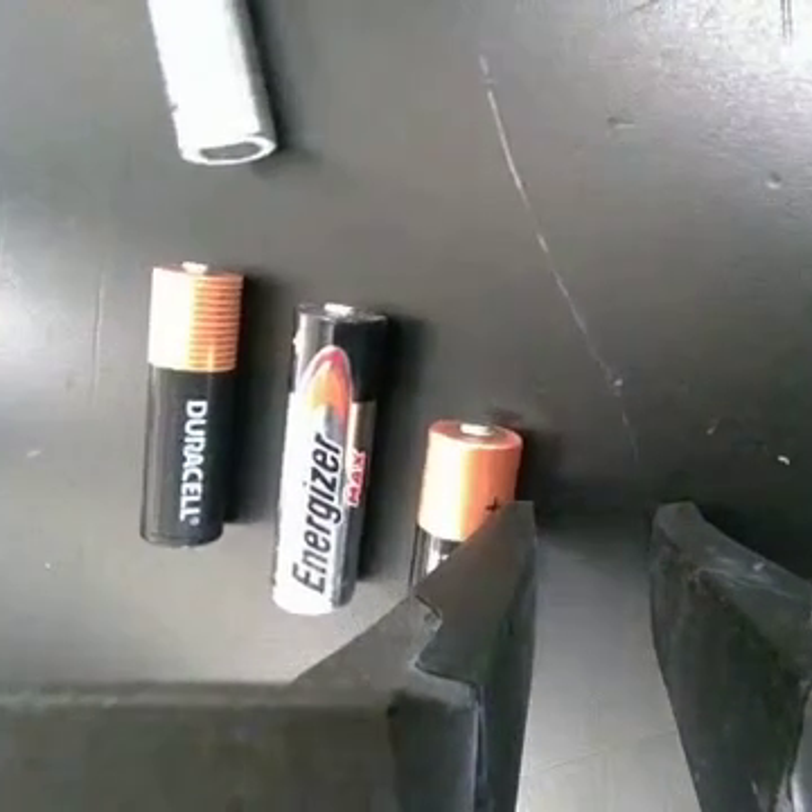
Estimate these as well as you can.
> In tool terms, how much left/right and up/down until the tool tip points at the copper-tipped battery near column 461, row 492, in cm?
Jog 1.9 centimeters left and 0.7 centimeters up.
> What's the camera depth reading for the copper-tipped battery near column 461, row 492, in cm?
It's 10.7 centimeters away.
